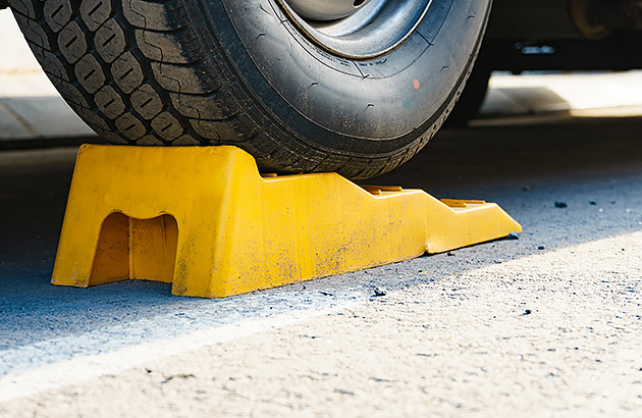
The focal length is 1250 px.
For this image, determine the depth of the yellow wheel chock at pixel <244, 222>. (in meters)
1.29 m
